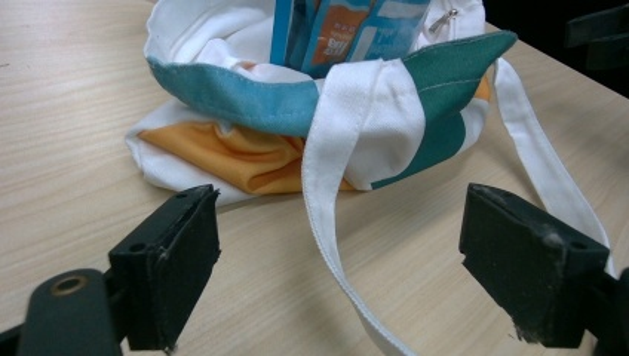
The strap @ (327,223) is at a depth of 15 centimeters.
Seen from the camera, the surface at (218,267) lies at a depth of 16 centimeters.
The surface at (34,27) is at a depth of 27 centimeters.
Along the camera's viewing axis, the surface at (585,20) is 29 centimeters out.
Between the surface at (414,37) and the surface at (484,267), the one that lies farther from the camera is the surface at (414,37).
